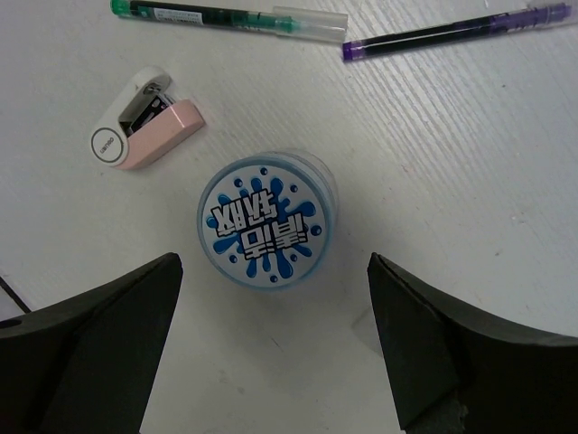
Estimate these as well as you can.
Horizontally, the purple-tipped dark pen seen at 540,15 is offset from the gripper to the right.
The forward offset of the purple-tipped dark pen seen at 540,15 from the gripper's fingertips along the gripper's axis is 11.3 centimeters.
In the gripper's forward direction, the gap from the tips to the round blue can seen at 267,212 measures 2.4 centimeters.
